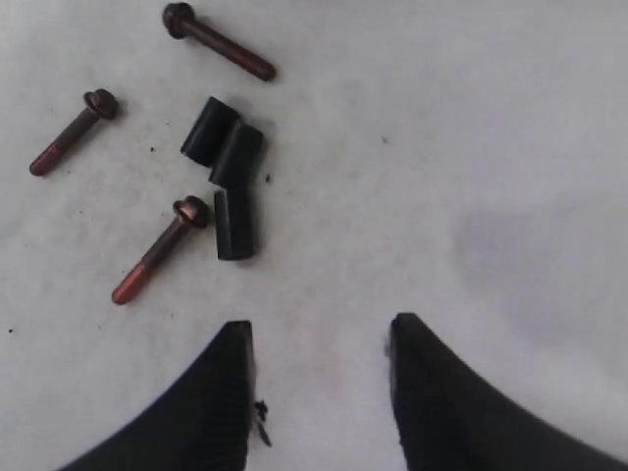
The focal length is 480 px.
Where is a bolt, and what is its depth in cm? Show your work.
Location: (192, 213)
Edges: (119, 285), (202, 202)
Apparent size = sqrt((202 - 119)**2 + (285 - 202)**2) = 117 px
Real size ~ 6.1 cm
Distance from the camera = focal length * real size / apparent size = 480 * 6.1 / 117 = 25.0 cm
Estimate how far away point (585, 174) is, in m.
0.20
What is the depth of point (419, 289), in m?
0.21
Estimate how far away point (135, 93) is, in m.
0.26
